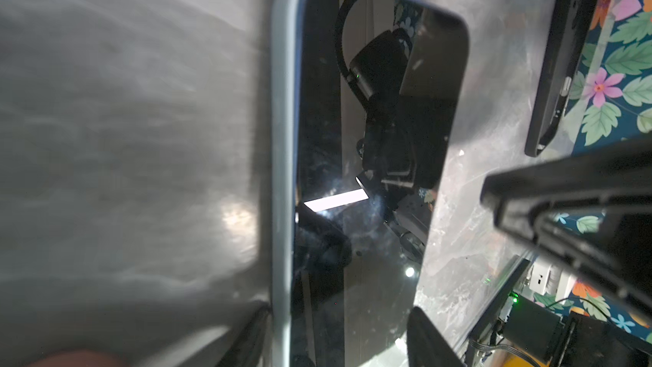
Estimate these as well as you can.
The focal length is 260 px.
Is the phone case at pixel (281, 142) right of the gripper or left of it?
Left.
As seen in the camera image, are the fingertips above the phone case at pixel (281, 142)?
No.
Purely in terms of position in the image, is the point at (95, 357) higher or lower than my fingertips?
Lower.
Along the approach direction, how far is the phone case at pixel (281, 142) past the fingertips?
9 mm.
